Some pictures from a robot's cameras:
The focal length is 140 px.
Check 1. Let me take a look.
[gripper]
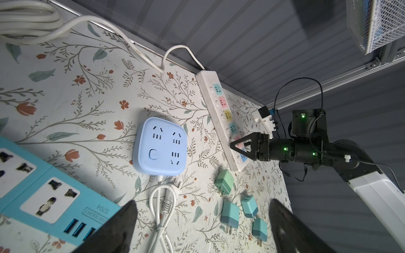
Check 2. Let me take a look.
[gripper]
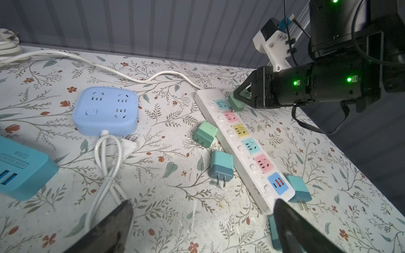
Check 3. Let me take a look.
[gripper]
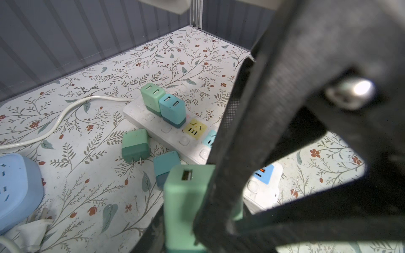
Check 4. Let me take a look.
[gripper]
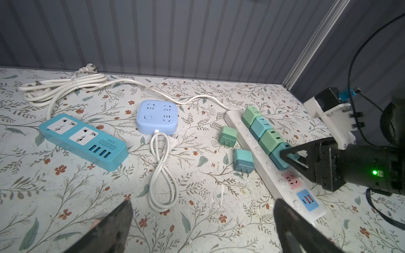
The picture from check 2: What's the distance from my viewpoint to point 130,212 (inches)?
3.6 in
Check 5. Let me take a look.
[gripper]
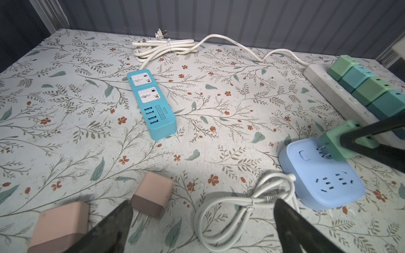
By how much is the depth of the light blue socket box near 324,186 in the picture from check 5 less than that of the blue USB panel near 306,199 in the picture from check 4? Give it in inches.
3.2 in
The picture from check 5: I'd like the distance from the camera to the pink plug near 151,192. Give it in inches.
7.1 in
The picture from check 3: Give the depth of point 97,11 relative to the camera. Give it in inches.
15.3 in
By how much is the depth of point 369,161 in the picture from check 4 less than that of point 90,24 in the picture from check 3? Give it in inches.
7.8 in
